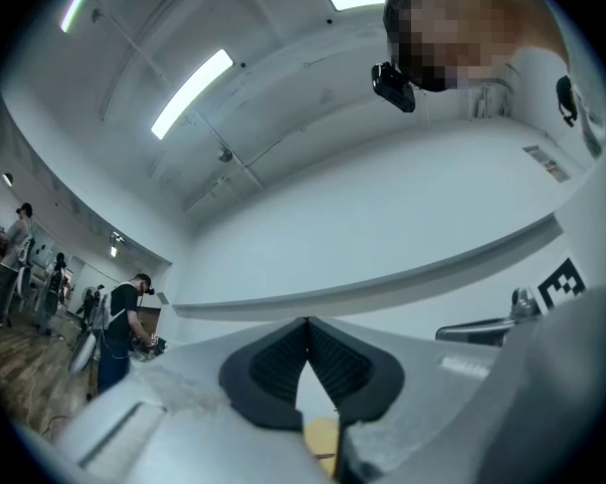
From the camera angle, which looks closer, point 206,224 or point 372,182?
point 372,182

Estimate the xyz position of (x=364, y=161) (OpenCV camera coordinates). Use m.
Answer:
(0.594, -0.778, 1.298)

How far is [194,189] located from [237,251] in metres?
1.676

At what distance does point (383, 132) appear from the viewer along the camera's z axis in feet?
4.406

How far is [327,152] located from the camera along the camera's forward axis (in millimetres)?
1586

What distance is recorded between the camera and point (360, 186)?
1151 millimetres

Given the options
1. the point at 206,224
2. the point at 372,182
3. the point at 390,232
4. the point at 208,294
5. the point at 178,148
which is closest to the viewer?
the point at 390,232

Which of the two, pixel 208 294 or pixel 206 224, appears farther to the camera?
pixel 206 224

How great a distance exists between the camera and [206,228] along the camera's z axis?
2318mm

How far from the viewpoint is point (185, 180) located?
200.3cm

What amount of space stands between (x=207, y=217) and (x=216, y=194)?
635 mm

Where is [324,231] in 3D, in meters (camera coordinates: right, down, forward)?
(0.153, -0.076, 1.088)

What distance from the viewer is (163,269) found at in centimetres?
207.6

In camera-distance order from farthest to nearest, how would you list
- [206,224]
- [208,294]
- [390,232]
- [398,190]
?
1. [206,224]
2. [208,294]
3. [398,190]
4. [390,232]

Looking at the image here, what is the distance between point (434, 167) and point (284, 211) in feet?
4.444

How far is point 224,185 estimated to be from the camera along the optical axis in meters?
1.820

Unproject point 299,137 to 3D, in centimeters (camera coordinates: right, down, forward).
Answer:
(-3.0, -114.5, 144.7)

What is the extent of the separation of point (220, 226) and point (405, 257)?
2.213 metres

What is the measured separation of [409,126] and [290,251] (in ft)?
6.181

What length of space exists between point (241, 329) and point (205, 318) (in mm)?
650

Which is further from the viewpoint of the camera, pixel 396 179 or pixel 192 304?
pixel 192 304

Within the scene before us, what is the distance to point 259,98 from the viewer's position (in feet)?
4.067

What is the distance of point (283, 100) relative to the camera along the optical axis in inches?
50.32
